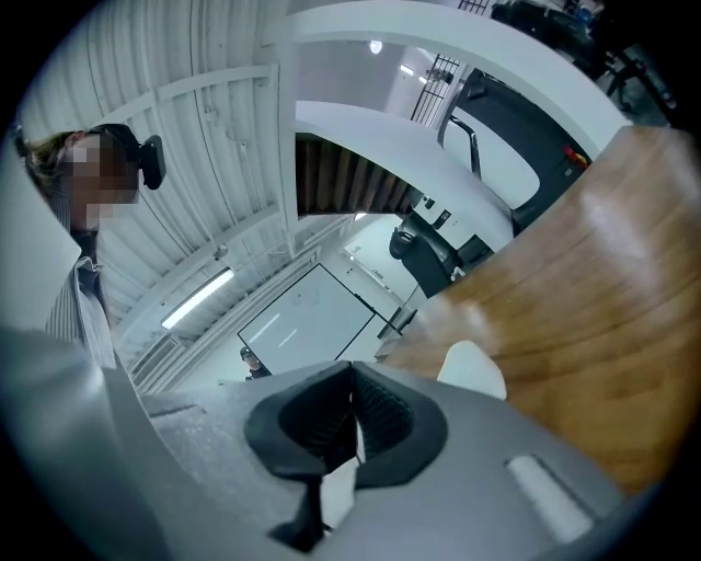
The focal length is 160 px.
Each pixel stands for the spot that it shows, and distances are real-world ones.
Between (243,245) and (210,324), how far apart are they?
182.2cm

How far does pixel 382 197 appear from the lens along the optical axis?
282.4cm

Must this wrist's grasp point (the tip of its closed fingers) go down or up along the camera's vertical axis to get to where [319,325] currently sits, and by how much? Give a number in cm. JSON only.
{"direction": "down", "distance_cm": 43.4}

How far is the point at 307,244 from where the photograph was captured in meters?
3.18

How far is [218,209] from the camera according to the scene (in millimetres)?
1562

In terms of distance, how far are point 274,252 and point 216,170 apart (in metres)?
1.82

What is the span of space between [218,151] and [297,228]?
1639 millimetres

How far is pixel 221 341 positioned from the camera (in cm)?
259.7

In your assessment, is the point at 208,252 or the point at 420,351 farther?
the point at 208,252

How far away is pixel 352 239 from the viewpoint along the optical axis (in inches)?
163.48

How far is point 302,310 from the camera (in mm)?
1661

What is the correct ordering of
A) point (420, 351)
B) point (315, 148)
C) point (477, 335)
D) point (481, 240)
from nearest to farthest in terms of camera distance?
point (477, 335) < point (420, 351) < point (481, 240) < point (315, 148)

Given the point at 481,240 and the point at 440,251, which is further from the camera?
the point at 440,251

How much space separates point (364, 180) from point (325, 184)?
0.62 meters

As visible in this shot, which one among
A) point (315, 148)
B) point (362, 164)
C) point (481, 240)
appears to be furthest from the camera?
point (362, 164)

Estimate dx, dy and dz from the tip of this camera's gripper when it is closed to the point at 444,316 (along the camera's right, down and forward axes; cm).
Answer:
(31.7, 7.3, 39.8)

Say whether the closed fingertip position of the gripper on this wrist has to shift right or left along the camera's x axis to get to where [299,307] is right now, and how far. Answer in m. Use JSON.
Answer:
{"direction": "left", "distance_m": 0.534}

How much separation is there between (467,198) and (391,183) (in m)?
1.85

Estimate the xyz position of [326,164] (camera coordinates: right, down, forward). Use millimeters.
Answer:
(-343, -1593, 2040)

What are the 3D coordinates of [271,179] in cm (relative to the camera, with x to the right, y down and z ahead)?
(-105.7, -130.7, 186.0)

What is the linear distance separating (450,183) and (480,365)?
4.351ft

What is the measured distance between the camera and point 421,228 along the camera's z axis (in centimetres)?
207.5

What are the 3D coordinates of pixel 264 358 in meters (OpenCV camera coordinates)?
(-0.835, 0.774, 1.391)

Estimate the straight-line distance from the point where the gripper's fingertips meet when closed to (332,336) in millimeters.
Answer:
1616

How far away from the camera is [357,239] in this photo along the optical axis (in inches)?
164.37

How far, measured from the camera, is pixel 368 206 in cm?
286.7
